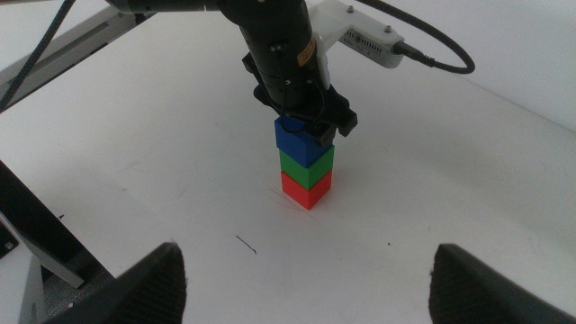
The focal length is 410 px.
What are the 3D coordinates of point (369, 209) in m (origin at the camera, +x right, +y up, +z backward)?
(0.110, -0.066, -0.554)

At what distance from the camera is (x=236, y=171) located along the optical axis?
593 millimetres

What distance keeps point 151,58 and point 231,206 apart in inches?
13.40

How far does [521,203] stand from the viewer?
556 millimetres

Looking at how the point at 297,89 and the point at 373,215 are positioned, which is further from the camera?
the point at 373,215

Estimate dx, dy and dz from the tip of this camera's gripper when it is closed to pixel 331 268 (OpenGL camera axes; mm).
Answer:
(48, -103, -391)

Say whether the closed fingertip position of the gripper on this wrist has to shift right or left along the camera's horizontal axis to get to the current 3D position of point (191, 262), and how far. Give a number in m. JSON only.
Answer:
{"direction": "left", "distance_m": 0.130}

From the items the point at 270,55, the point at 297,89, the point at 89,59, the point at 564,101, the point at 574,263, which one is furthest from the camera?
the point at 89,59

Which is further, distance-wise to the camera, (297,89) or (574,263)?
(574,263)

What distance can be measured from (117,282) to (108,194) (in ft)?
1.752

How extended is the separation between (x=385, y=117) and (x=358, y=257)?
23.8 cm

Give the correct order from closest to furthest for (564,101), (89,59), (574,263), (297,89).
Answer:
(297,89) < (574,263) < (564,101) < (89,59)

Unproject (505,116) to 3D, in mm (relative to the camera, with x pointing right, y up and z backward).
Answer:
(338, 69, -638)

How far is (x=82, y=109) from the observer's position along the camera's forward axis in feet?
2.195

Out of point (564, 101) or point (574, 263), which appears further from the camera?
point (564, 101)

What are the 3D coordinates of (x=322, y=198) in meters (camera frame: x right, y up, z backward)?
(0.048, -0.052, -0.565)

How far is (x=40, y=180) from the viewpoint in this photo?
59.5cm

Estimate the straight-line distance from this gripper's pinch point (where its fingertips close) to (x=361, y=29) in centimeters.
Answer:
27.1

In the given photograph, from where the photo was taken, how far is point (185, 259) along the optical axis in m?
0.523

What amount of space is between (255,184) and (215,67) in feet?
0.813

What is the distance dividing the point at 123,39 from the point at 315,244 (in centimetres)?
53.2

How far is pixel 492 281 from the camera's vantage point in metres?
0.093

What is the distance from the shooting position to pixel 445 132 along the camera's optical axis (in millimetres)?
624

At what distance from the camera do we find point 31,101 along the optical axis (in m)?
0.684

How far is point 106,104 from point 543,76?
26.93 inches

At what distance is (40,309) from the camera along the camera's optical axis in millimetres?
489

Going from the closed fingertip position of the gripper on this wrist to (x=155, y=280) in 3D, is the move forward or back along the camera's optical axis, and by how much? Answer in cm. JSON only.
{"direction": "back", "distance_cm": 2.5}
